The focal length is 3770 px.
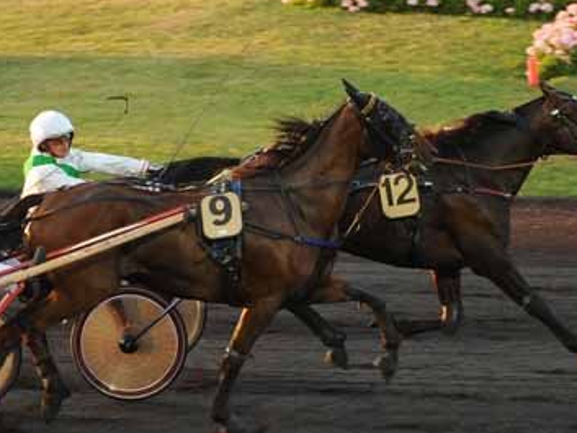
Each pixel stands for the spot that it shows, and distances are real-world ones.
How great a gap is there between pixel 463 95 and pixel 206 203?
19.6 metres

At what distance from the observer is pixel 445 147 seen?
20.0 meters

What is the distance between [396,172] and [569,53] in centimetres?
1971

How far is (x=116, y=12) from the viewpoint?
43319 millimetres

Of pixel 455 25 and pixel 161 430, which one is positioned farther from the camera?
pixel 455 25

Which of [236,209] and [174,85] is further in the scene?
[174,85]

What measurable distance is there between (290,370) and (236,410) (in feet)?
6.13

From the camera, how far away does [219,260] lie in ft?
55.1

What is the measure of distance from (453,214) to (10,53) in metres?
21.7

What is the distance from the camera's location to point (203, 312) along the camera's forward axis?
65.1ft

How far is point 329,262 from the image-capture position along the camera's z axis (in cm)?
1775

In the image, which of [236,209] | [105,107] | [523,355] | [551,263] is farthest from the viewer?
[105,107]

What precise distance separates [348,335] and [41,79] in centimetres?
1715

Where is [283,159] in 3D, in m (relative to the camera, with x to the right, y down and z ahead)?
(-0.02, -0.27, 17.60)

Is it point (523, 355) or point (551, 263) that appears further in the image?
point (551, 263)

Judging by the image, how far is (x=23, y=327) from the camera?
55.6 ft

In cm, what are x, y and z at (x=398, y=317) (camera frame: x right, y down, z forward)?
(66, 61, 2263)

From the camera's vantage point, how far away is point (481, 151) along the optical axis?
1998cm

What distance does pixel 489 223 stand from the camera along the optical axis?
1956 cm

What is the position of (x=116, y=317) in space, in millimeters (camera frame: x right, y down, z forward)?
(-845, 499, 18573)

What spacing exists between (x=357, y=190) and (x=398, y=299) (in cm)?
451

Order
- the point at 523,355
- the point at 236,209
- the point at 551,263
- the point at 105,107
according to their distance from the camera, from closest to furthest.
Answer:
the point at 236,209, the point at 523,355, the point at 551,263, the point at 105,107

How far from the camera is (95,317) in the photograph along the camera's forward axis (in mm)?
18586
